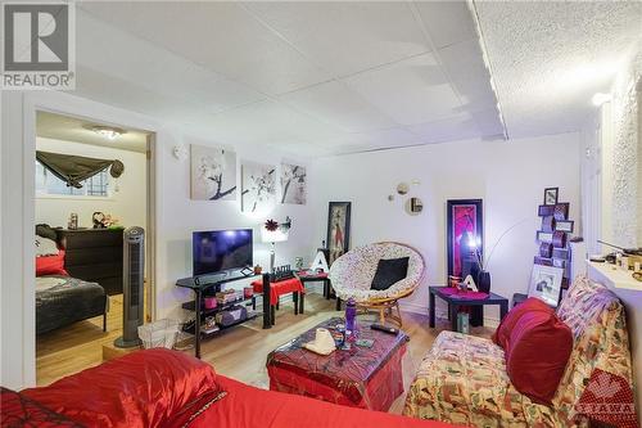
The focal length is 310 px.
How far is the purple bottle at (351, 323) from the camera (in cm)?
233.8
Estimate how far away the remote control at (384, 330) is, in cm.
247.5
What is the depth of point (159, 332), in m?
2.86
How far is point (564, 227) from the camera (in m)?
3.11
